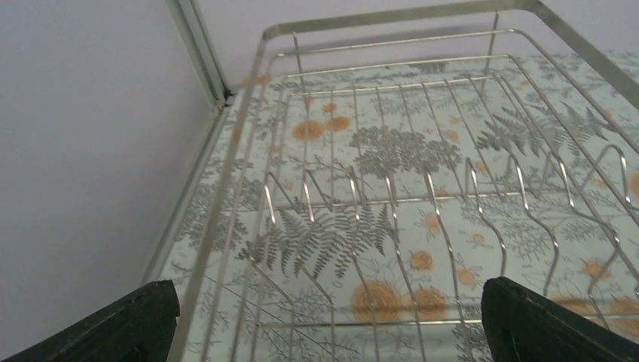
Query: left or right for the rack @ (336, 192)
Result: right
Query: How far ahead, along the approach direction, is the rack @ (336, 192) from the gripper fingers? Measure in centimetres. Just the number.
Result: 24.3
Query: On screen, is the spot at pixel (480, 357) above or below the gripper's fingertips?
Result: below
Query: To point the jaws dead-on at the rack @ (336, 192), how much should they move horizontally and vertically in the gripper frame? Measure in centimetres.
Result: right: 1.2, then down: 9.0
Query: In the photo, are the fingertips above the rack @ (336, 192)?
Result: no
